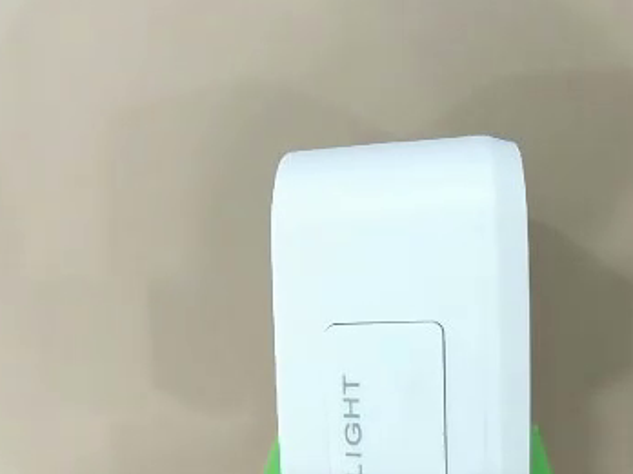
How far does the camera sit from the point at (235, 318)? The estimated depth of the point at (235, 318) from the camera is 0.194m.
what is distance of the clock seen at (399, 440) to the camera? The distance from the camera to the clock seen at (399, 440) comes out to 0.111m.
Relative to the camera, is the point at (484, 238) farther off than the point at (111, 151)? No
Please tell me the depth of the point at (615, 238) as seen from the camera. Measured from the camera, the point at (615, 238) is 0.180m away.
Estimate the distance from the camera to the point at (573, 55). From where the picture was taken, the point at (573, 55) is about 0.186m away.
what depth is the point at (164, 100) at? The photo places the point at (164, 100) at a depth of 0.202m.
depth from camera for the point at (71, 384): Along the camera's viewing axis, the point at (71, 384) is 0.200m out.
